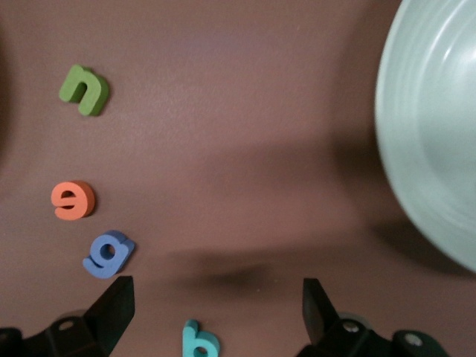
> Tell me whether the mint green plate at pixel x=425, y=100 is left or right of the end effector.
right
